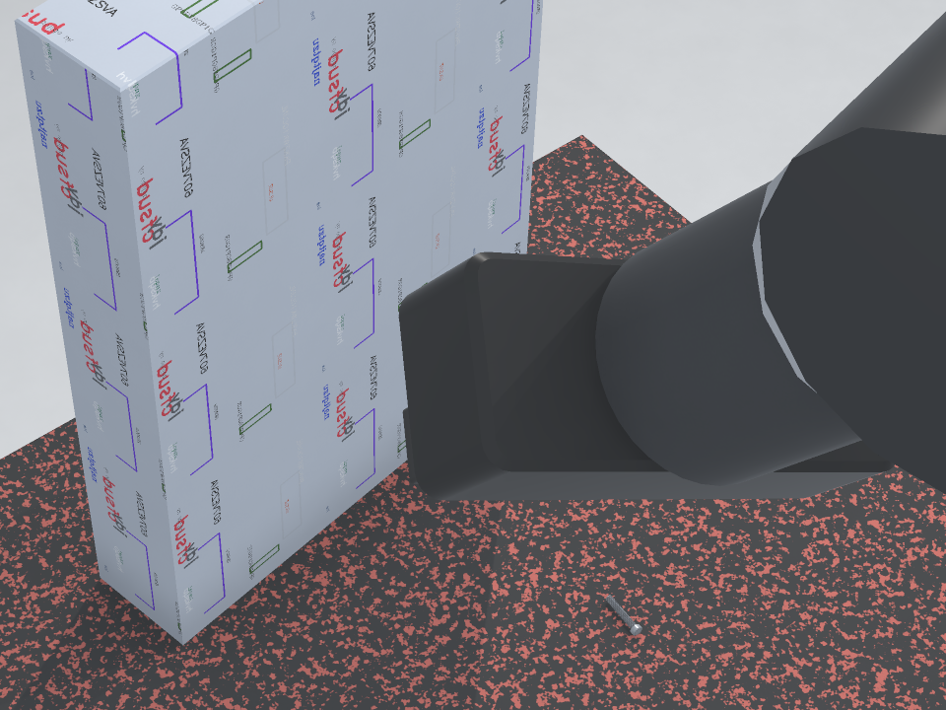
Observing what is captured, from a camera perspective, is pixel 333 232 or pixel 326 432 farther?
pixel 326 432

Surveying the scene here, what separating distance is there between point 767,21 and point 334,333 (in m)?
1.54

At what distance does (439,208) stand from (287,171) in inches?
4.36

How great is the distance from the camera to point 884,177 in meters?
0.47

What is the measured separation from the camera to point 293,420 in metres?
0.90

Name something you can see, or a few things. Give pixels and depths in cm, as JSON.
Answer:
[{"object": "bolt", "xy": [624, 615], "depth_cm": 94.0}]

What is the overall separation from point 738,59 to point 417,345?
68.17 inches

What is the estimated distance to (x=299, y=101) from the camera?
786 mm

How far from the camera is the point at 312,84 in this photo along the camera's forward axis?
2.583ft

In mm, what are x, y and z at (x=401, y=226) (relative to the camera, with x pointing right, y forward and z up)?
(-27, 885, 49)

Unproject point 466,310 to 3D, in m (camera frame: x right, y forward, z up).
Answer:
(-0.002, 0.603, 0.012)

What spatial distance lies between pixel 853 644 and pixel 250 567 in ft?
0.81

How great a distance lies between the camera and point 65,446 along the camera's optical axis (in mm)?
996

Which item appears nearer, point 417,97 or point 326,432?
point 417,97

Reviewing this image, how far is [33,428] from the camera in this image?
196.1cm

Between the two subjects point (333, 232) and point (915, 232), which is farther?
point (333, 232)

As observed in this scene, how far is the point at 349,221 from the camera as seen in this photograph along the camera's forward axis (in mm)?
854

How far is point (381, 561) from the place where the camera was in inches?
37.77
